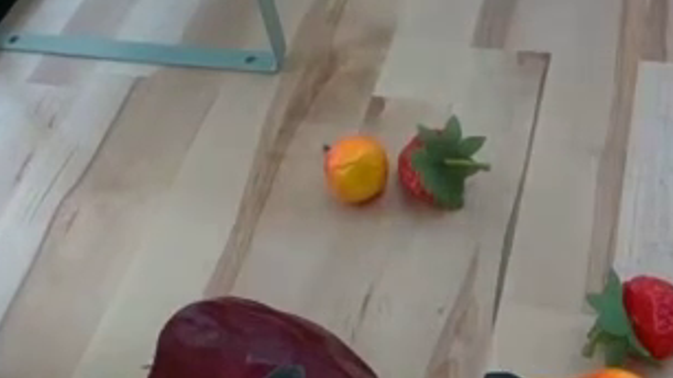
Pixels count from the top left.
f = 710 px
**Question:** how wide the orange at pixel column 355, row 159 is (cm)? No need to be exact. Format: JSON
**Answer:** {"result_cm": 3}

